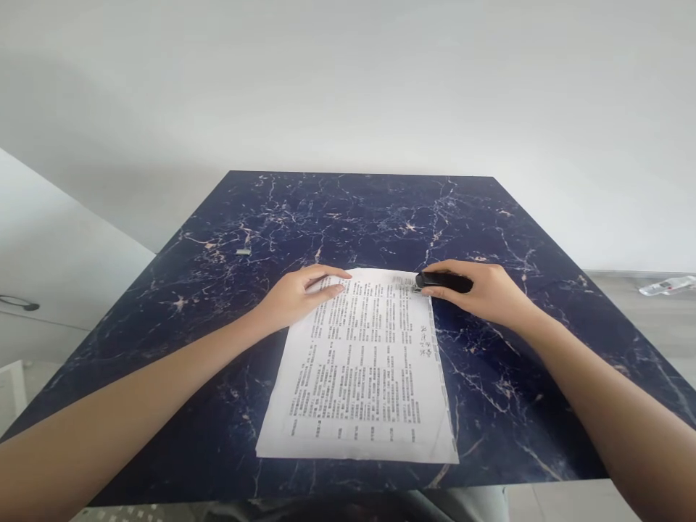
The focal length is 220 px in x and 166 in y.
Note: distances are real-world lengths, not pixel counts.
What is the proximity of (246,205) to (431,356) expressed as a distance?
0.563 metres

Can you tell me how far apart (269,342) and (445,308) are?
0.886 feet

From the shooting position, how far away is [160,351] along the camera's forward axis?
324 mm

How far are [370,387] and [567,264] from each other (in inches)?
18.52

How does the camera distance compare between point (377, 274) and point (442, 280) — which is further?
point (377, 274)

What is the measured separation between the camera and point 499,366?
288 millimetres

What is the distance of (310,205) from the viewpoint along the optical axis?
0.555 metres

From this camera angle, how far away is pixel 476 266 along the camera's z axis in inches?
10.83

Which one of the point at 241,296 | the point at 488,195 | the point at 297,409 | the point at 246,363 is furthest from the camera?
the point at 488,195

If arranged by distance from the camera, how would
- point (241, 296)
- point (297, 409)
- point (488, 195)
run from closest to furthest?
1. point (297, 409)
2. point (241, 296)
3. point (488, 195)

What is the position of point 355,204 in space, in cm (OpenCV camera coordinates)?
(2.1, -18.5, 55.9)

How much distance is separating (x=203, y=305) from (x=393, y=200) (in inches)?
19.73

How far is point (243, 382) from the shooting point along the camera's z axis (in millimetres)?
288

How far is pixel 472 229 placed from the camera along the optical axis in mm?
493

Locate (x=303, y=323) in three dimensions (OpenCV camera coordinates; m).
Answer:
(-0.062, 0.118, 0.325)

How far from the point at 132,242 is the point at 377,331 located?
1.018m

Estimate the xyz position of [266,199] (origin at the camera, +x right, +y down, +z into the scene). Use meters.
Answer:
(-0.199, -0.203, 0.575)

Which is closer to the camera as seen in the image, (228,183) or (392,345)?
(392,345)

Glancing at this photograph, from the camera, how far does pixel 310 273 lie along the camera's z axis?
32.1 cm

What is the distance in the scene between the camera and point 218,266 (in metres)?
0.423

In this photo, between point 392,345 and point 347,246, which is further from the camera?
point 347,246

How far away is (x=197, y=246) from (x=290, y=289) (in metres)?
0.280

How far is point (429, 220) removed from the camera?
514 millimetres
